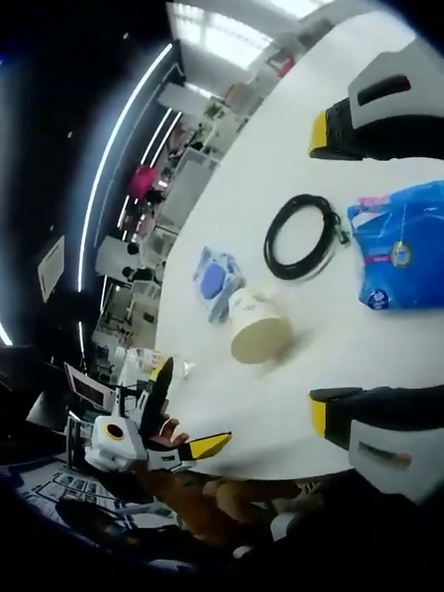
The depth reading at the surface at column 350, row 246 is 0.187 m.
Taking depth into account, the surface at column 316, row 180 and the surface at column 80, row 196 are 4.120 m apart.
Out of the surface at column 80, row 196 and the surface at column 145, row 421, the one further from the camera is the surface at column 80, row 196.
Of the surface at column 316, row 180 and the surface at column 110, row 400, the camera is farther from the surface at column 110, row 400.
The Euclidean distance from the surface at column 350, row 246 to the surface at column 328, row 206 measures 0.065 m.
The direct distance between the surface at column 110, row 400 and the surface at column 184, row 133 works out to 5.768 m.
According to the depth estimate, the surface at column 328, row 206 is 0.219 m from the camera.
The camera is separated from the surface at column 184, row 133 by 4.291 m.
